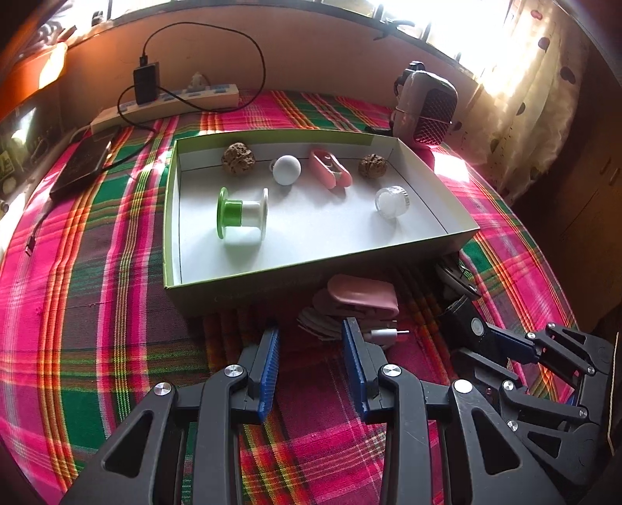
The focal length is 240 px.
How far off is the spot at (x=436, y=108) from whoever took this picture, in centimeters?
~26.6 centimeters.
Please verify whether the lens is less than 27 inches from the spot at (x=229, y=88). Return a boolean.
True
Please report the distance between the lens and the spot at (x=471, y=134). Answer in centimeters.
~55.5 centimeters.
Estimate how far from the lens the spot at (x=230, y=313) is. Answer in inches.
~5.1 inches.
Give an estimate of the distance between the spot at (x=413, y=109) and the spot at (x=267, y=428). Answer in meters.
~0.386 meters.
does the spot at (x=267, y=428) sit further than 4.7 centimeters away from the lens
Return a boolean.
True
